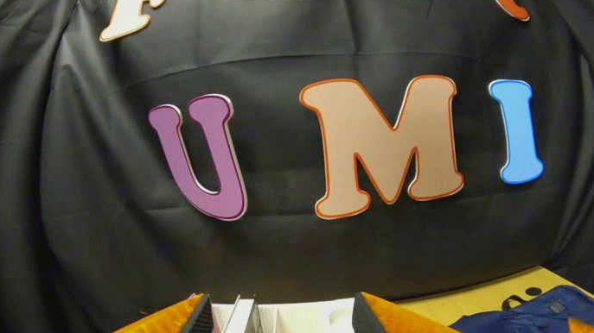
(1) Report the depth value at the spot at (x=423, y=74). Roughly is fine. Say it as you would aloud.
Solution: Five hundred thirty-four millimetres
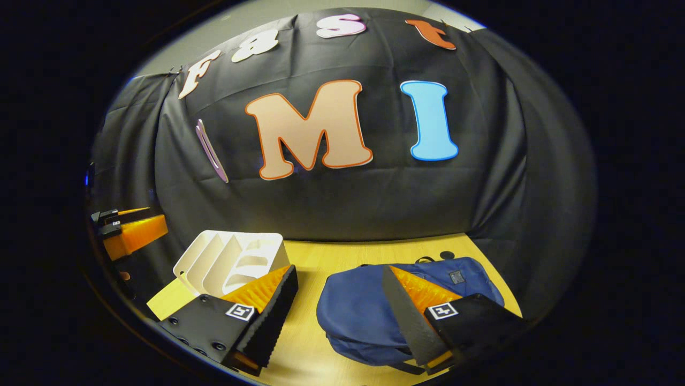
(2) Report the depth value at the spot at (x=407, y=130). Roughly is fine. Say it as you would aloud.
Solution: Four hundred twenty-seven millimetres
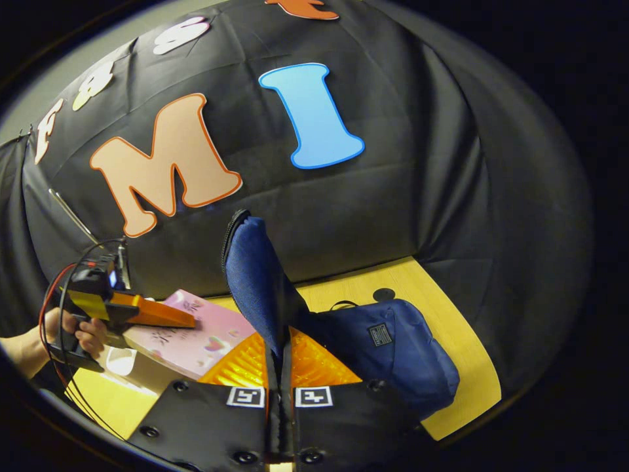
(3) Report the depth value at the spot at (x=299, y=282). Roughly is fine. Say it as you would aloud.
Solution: Five hundred eighty-seven millimetres
